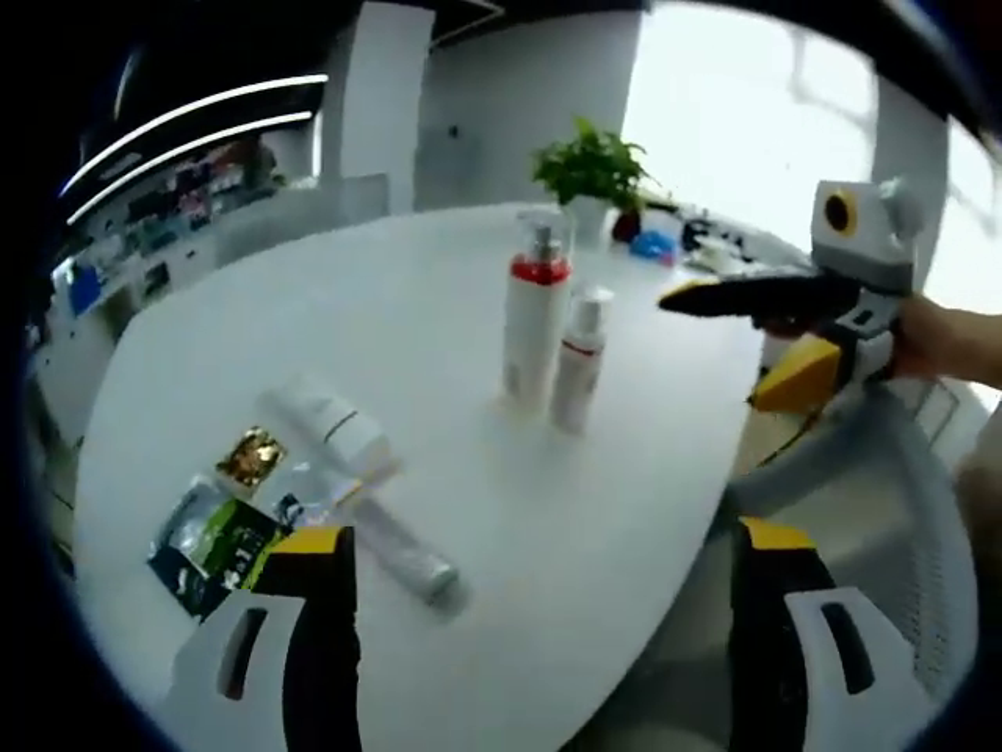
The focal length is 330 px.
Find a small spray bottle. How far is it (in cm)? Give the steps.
Location: (578, 361)
Opposite edges: (560, 355), (601, 362)
Span in the image = sqrt((601 - 560)**2 + (362 - 355)**2) = 42 px
Real span ~ 3.0 cm
Distance = focal length * real span / span in the image = 330 * 3.0 / 42 = 23.6 cm
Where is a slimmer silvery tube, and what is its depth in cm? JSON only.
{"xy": [410, 558], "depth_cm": 15.5}
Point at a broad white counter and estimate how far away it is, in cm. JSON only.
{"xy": [392, 345], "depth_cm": 35.8}
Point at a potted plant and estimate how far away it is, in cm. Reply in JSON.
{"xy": [594, 169], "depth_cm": 77.6}
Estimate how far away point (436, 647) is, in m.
0.14
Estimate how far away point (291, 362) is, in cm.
31.1
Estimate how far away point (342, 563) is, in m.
0.07
